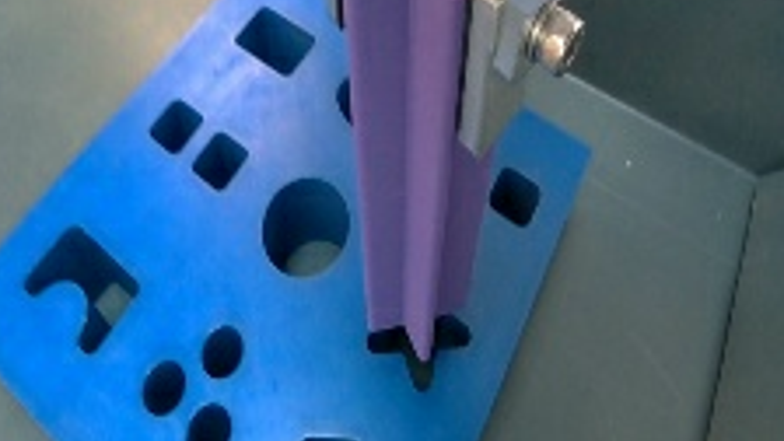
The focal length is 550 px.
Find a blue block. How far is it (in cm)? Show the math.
Position in the image: (218, 194)
Endpoints: (60, 177), (480, 430)
Span in the image = sqrt((480 - 60)^2 + (430 - 177)^2) = 490 px
Real span ≈ 22.8 cm
Distance = focal length * real span / span in the image = 550 * 22.8 / 490 = 25.6 cm
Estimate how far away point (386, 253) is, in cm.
18.4
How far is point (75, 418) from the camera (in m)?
0.227
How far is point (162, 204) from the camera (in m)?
0.274
